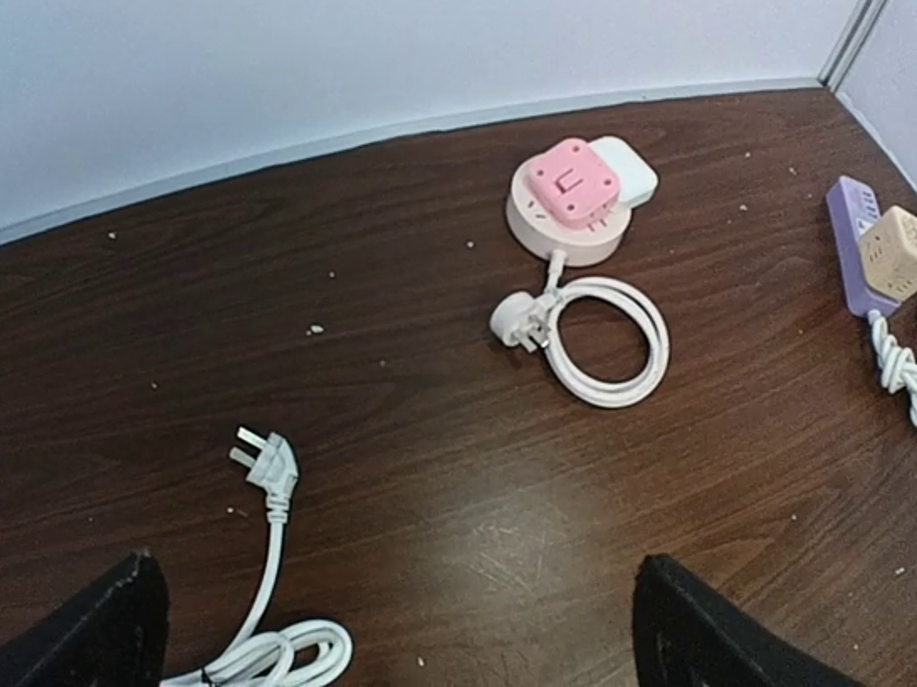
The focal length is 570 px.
> For a viewer looking at a mirror reflection of this photo, which item sits on the right-hand side, the bare plug at pixel (267, 466) or the pink plug at pixel (573, 180)?
the bare plug
> Suppose the left side of the image were blacked out. Would the bare plug at pixel (267, 466) be hidden?
yes
